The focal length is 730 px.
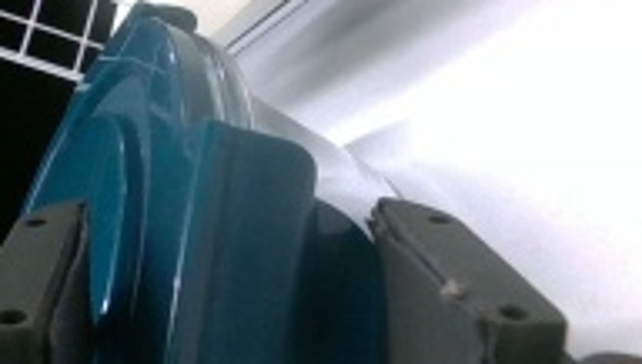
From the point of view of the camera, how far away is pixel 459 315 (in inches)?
3.09

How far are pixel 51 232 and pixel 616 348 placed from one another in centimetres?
8.1

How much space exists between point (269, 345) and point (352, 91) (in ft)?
0.396

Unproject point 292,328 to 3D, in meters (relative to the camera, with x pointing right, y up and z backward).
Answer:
(-0.004, -0.018, -0.087)

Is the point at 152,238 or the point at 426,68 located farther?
the point at 426,68

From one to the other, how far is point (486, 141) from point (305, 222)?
6.8 cm

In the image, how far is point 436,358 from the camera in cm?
8.4

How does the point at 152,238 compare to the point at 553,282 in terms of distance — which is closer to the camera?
the point at 152,238

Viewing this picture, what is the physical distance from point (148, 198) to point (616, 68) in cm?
7.8

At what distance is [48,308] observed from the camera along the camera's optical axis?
72 millimetres

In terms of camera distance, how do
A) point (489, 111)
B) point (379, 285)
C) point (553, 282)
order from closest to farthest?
point (379, 285), point (553, 282), point (489, 111)

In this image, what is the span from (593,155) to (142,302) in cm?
7.7

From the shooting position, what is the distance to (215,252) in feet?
0.271

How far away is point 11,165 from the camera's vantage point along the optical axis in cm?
128.1

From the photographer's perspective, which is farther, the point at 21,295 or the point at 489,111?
the point at 489,111

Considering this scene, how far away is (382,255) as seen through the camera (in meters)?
0.101

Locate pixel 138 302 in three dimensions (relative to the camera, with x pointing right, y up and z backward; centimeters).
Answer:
(-2.3, -1.5, -8.8)

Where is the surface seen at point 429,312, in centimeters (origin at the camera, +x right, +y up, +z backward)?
(1.2, -1.5, -8.6)

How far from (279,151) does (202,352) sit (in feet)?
0.083

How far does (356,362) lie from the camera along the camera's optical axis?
0.097 metres

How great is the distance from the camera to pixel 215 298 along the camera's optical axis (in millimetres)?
82

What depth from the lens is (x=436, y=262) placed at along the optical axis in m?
0.088

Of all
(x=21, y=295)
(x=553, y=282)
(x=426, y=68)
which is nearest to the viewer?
(x=21, y=295)
